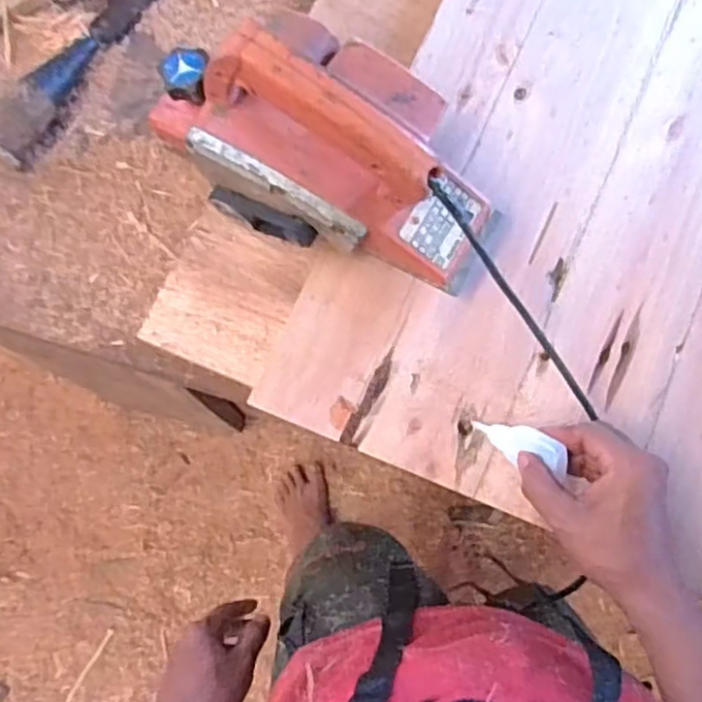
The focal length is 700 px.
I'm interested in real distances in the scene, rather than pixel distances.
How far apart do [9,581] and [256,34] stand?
4.519 feet

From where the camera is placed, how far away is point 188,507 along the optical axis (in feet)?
4.987

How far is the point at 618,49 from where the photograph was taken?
587 millimetres

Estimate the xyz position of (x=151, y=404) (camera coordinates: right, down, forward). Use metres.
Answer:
(-0.400, 0.119, 1.593)

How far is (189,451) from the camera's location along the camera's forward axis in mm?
1549

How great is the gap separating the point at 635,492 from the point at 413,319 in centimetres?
21.7

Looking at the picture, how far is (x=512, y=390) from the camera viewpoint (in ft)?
1.738

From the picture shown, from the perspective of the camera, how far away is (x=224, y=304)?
1.928ft

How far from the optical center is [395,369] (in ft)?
1.768

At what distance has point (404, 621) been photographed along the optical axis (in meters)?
0.570

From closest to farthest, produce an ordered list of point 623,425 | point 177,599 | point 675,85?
point 623,425, point 675,85, point 177,599

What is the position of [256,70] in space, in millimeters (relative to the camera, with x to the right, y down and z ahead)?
(-49, -162, 435)

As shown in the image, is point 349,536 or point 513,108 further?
point 349,536

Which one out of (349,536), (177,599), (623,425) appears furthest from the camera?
(177,599)

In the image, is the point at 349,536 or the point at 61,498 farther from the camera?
the point at 61,498

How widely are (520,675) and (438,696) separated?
5.3 centimetres

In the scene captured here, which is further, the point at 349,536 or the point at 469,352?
the point at 349,536

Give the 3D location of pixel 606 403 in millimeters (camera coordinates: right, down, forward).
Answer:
(203, 42, 522)

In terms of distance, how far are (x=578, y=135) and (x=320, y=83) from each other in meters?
0.251

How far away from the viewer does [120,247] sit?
0.630m

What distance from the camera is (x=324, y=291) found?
55.7 centimetres

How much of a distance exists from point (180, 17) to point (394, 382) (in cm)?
38.9

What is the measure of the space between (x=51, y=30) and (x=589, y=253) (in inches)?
19.53
